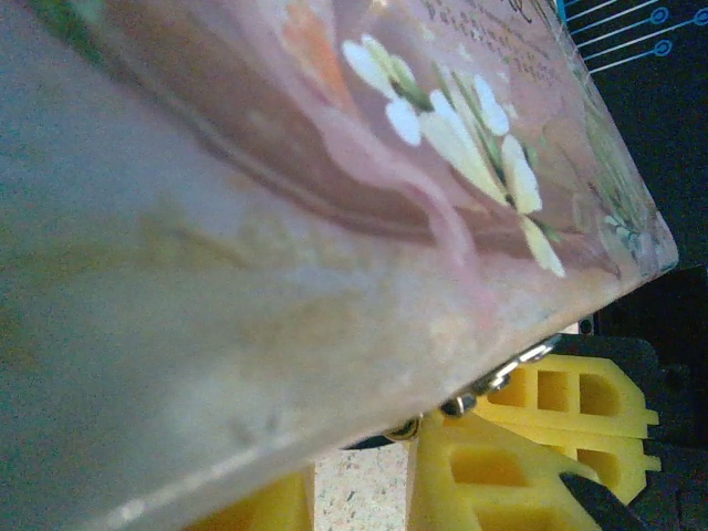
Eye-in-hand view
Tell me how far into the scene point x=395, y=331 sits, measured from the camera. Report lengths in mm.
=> 61 mm
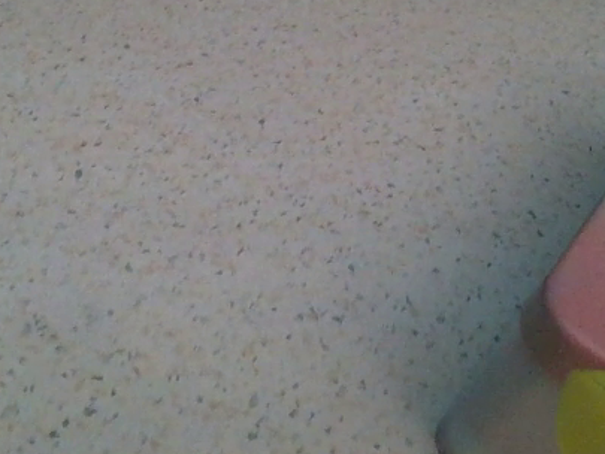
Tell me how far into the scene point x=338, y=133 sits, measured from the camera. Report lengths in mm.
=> 302 mm
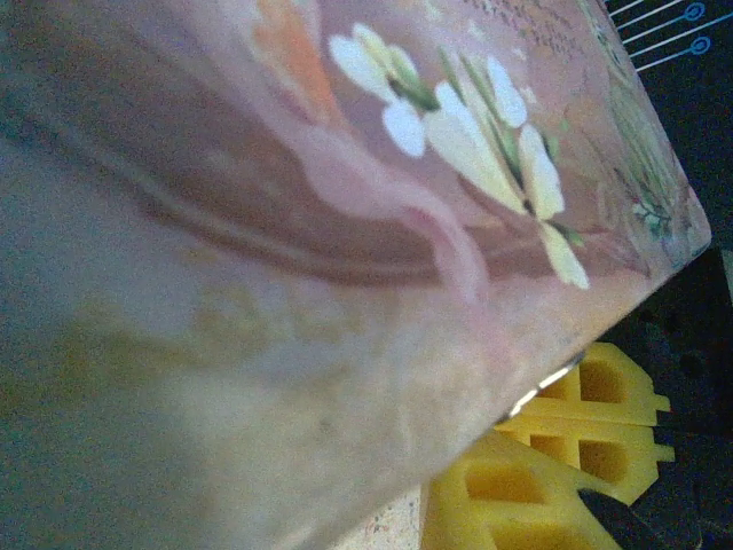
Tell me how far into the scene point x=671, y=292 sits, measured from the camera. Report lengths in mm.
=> 129 mm
